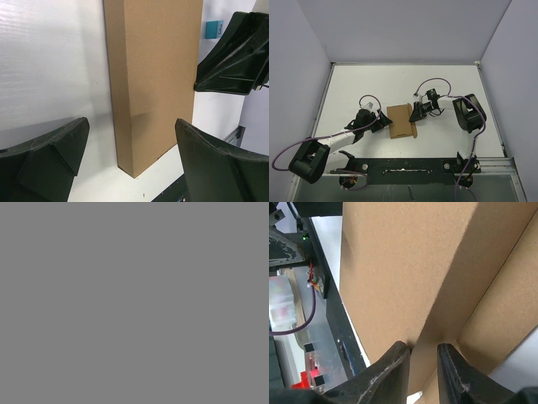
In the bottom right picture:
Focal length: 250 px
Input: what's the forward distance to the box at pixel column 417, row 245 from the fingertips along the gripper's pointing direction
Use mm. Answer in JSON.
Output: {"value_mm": 18}
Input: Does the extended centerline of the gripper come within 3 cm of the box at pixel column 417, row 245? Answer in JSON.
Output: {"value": false}
